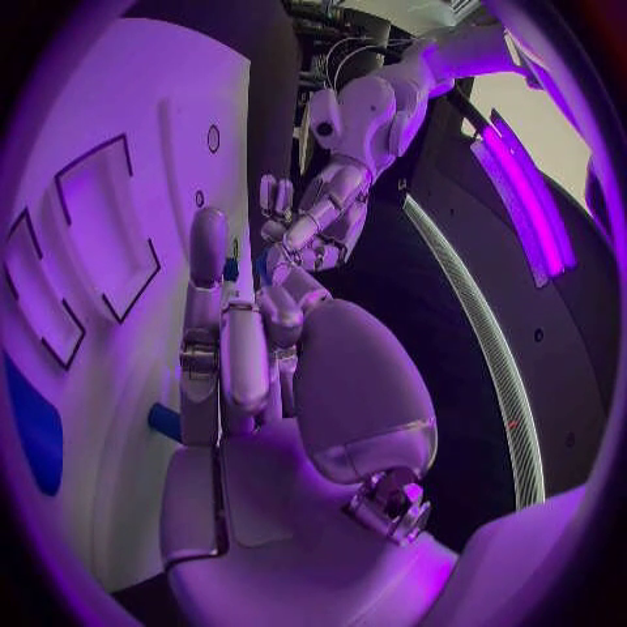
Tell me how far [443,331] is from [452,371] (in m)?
0.296

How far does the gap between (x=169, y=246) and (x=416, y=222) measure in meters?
2.830

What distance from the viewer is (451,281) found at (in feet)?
5.141

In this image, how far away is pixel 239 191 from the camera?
22.6 cm

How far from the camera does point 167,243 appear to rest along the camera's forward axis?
4.32 inches

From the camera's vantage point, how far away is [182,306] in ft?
0.469

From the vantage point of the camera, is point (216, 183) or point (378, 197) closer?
point (216, 183)

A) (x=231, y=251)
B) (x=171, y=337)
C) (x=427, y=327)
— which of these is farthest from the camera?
(x=427, y=327)

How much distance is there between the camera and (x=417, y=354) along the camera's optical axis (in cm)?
101.4

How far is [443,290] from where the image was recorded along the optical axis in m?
1.475

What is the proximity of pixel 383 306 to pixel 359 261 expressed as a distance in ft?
1.267

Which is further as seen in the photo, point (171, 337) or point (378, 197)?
point (378, 197)

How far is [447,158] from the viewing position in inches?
56.63

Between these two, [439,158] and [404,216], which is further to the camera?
[404,216]

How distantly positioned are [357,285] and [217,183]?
3.847ft

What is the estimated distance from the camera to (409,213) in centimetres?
230.1

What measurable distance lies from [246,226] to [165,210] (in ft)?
0.640

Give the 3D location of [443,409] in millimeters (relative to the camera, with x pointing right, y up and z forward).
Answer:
(828, -475, 832)

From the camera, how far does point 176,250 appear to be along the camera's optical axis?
12.3 centimetres

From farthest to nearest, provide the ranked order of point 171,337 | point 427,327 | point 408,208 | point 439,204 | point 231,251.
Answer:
1. point 408,208
2. point 439,204
3. point 427,327
4. point 231,251
5. point 171,337

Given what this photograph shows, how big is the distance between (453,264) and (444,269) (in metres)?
0.129

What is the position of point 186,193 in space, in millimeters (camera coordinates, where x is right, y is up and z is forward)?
(-105, 81, 116)

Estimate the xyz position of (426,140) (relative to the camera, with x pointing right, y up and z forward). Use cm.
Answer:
(171.4, 200.7, 174.4)
